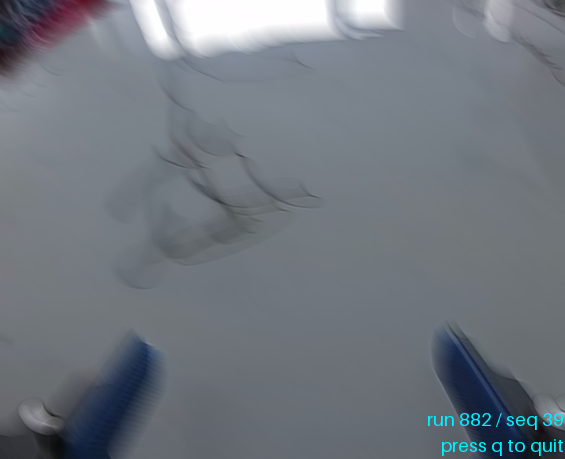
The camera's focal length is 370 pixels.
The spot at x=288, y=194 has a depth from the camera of 16.2 cm.
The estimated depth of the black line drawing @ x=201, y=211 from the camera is 16.5 cm.
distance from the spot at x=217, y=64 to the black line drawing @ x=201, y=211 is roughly 13.4 cm
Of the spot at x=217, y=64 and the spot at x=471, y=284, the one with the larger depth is the spot at x=217, y=64.
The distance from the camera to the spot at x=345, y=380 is 11.3 cm.
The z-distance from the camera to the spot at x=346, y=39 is 24.0 cm.
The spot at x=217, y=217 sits 16.1 cm from the camera.
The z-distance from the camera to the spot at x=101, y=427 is 7.1 cm.
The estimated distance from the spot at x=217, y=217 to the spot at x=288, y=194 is 3.3 cm.
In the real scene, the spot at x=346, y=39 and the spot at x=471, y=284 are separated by 19.6 cm, point to point.
